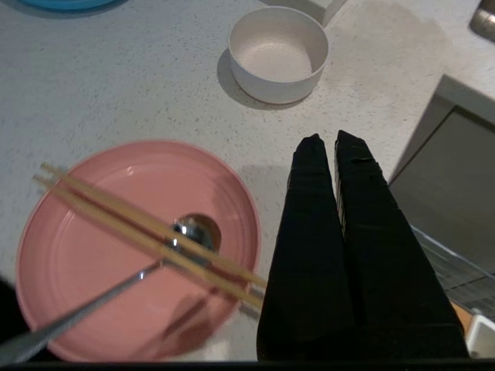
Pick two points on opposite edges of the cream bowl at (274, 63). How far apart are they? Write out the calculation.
Real size ≈ 12.1 cm
Edges: (265, 103), (287, 7)
Size in pixels = √((287 - 265)² + (103 - 7)²) = 98 px
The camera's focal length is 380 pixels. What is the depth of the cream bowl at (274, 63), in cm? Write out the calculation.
Distance = focal length × real size / size in pixels = 380 × 12.1 / 98 = 46.9 cm
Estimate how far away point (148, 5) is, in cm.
51.5
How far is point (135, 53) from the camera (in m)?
0.472
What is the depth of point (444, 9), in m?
0.580
